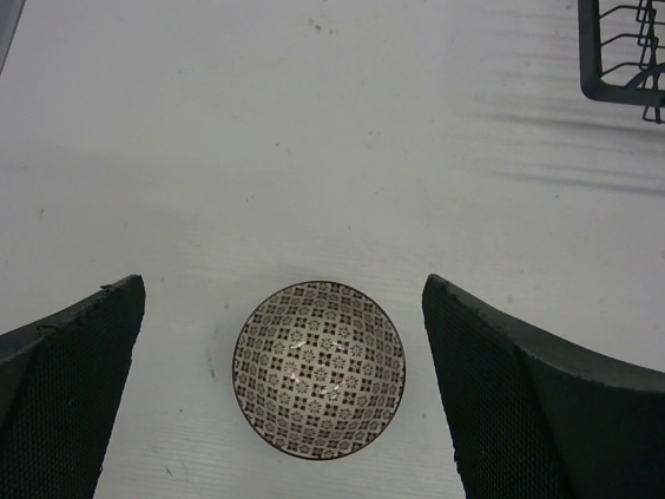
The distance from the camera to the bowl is 14.0 inches.
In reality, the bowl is 4.6 inches wide.
